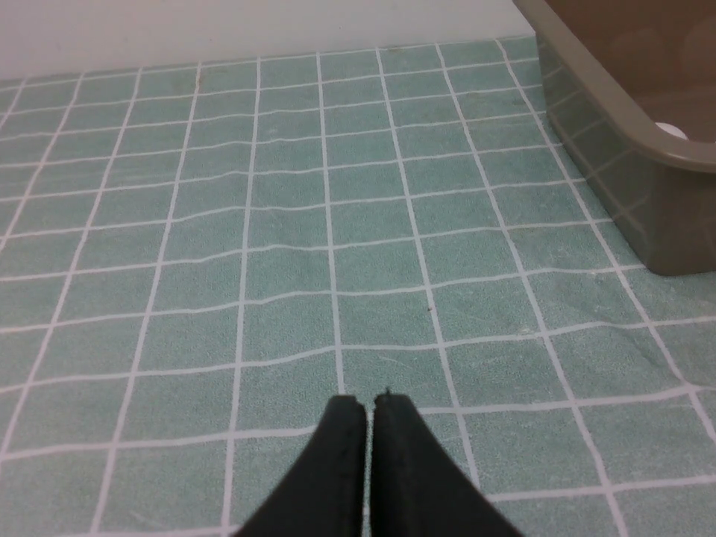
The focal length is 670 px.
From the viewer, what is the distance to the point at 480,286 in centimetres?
33.3

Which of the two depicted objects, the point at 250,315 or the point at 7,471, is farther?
the point at 250,315

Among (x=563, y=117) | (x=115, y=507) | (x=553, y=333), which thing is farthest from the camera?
(x=563, y=117)

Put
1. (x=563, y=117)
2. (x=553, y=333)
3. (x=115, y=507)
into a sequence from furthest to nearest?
(x=563, y=117), (x=553, y=333), (x=115, y=507)

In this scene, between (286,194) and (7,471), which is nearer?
(7,471)

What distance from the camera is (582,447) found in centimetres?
26.1

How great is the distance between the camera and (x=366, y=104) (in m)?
0.481

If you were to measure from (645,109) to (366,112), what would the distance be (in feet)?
0.601

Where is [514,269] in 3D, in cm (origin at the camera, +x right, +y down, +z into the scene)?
(7.9, 0.1, 34.1)

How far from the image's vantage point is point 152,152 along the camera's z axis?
1.466 feet

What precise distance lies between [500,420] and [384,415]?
180mm

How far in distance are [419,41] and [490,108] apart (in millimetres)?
124

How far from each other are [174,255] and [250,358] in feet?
0.300

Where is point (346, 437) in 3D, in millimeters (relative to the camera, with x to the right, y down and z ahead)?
(-2, 25, 97)

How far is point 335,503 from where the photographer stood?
0.263ft

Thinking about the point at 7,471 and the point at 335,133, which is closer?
the point at 7,471

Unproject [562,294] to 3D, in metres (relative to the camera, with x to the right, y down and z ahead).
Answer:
(0.098, 0.013, 0.325)

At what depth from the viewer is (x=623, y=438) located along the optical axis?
0.263 m

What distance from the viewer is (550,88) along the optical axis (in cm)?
41.2

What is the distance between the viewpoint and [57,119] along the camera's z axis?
487 mm

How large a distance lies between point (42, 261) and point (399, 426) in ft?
1.055

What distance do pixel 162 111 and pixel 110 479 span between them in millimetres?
303

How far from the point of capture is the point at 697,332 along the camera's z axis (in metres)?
0.302
